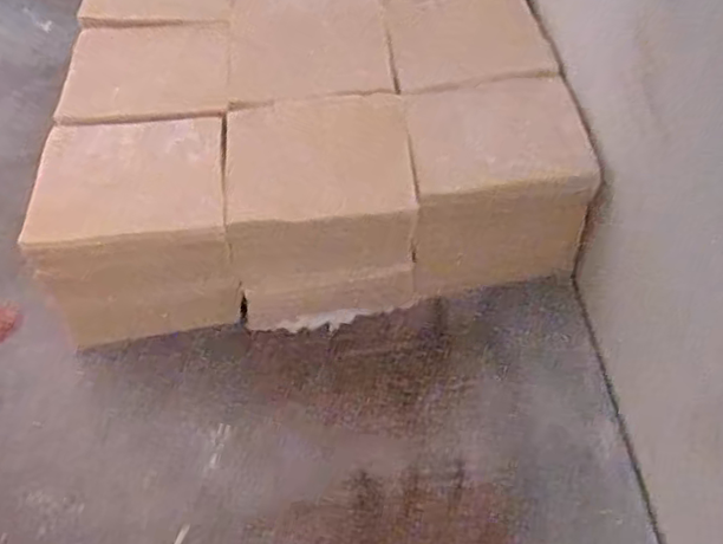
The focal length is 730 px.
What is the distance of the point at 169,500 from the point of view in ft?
1.00

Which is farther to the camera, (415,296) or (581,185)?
(415,296)

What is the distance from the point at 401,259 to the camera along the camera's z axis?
32.7 cm

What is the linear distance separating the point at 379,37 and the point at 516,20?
6.9 cm

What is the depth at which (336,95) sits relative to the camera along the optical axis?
34.7 cm

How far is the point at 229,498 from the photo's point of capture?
30.4cm

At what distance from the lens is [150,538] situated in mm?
294

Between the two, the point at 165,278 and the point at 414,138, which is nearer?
the point at 165,278

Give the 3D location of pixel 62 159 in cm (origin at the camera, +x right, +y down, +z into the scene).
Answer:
(-13.1, -4.9, 32.1)

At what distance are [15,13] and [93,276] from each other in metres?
0.26

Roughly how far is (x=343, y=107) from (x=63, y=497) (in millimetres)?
209

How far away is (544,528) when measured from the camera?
11.51 inches

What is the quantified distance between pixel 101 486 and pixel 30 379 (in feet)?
0.21

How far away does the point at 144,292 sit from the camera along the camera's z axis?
1.068 feet

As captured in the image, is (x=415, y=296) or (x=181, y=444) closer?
(x=181, y=444)

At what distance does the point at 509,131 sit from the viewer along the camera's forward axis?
35.3 centimetres

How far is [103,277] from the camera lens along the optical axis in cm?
31.6

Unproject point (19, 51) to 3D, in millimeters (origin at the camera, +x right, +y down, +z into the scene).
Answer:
(-216, -139, 463)

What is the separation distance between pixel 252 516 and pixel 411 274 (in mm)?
125

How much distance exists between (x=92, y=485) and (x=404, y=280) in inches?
6.34

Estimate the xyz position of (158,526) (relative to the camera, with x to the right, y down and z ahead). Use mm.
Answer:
(-82, 103, 297)
